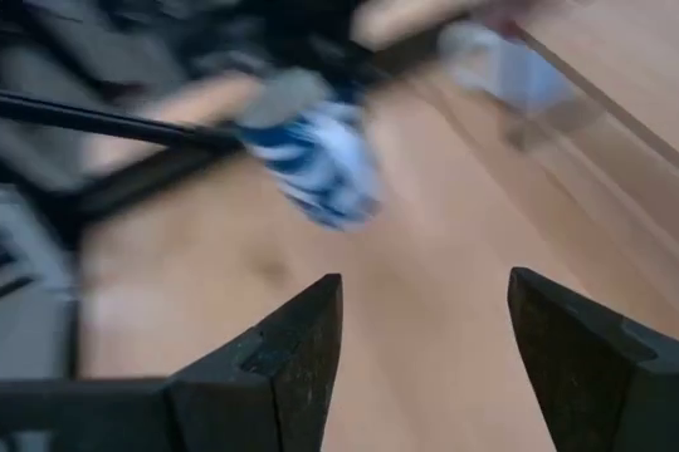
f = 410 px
lateral correction for the striped mug at pixel (317, 158): Left: 6 centimetres.
the striped mug at pixel (317, 158) offset from fingertips along pointing direction: 18 centimetres.
